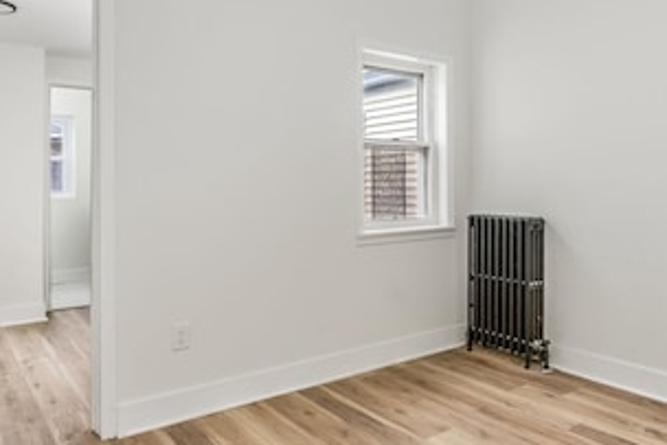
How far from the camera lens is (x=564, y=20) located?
3276 millimetres

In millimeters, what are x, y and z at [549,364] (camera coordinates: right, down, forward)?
(1354, 884, 3458)

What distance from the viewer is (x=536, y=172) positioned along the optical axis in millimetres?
3518

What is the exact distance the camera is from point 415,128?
405 centimetres

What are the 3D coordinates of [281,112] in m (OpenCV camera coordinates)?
(-0.25, -0.60, 3.23)

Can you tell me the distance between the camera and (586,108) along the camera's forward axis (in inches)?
125

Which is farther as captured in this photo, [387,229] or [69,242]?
[69,242]

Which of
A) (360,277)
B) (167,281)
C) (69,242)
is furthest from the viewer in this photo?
(69,242)

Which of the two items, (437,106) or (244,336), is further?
(437,106)

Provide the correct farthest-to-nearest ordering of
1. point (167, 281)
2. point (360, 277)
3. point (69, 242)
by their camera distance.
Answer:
point (69, 242) → point (360, 277) → point (167, 281)

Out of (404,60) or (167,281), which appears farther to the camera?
(404,60)

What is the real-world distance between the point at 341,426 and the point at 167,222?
127 cm

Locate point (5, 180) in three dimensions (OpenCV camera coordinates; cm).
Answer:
(-266, -37, 542)

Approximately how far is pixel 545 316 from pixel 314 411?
1.55 m

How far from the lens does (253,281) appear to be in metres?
3.20

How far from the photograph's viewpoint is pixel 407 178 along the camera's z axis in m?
4.05

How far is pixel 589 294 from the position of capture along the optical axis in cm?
324

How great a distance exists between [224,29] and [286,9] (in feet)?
1.26

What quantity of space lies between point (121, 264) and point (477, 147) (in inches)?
92.4

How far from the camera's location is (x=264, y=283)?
10.6 feet

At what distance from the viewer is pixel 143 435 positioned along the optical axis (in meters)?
2.84

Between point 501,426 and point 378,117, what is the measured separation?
2.21m

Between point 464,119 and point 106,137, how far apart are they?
2.27 metres
